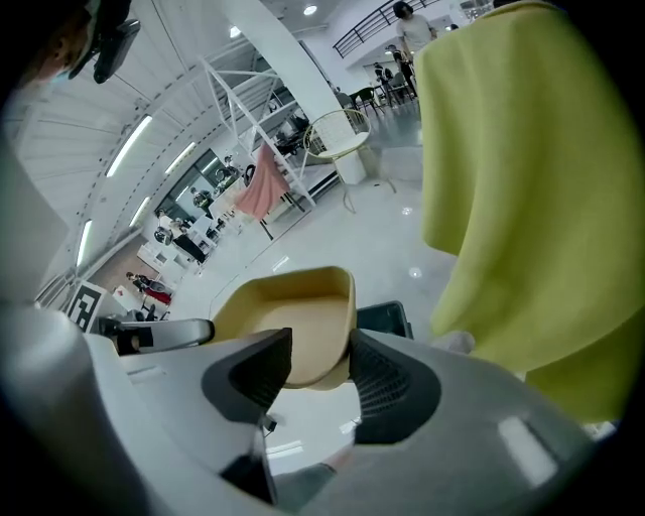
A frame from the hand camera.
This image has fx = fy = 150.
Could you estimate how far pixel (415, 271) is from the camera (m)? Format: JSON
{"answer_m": 0.63}
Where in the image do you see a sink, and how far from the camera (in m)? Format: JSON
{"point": null, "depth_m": null}
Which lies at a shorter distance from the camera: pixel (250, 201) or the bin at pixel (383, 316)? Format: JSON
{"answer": "bin at pixel (383, 316)"}
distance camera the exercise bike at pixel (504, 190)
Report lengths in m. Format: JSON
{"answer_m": null}
